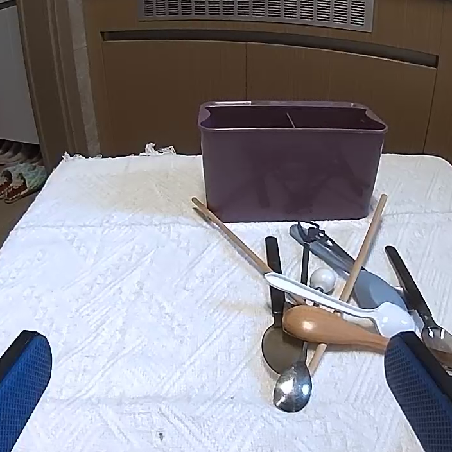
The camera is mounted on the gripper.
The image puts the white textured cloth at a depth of 220 millimetres.
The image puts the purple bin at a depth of 375 millimetres.
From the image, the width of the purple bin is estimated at 178 millimetres.
